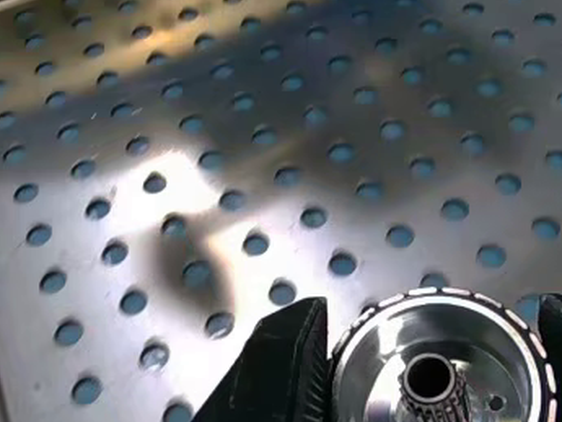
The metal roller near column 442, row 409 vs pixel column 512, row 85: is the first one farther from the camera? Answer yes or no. no
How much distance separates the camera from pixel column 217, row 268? ~15.1 centimetres
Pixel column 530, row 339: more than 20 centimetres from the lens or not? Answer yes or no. no
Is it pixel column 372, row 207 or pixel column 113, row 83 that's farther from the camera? pixel column 113, row 83
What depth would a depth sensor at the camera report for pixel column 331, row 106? ~17.9 centimetres
